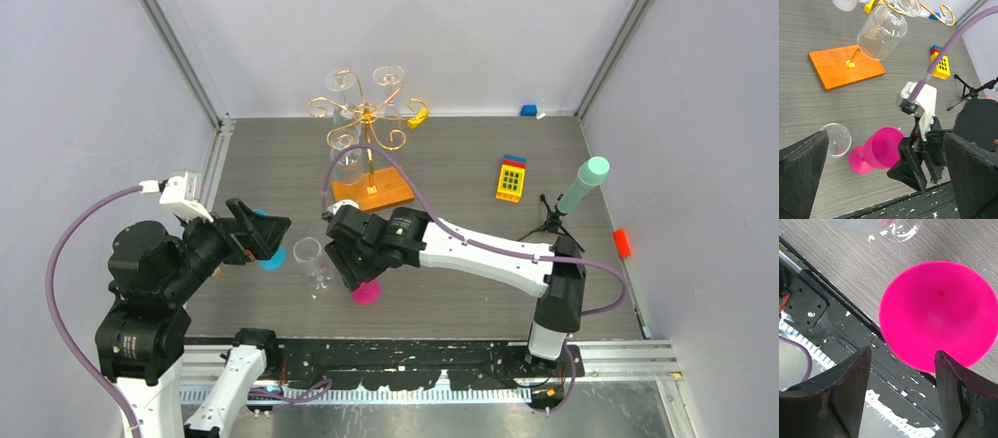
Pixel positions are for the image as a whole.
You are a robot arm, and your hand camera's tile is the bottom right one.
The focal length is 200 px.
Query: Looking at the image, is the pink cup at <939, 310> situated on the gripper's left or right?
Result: Right
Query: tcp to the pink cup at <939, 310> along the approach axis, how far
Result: 33 millimetres
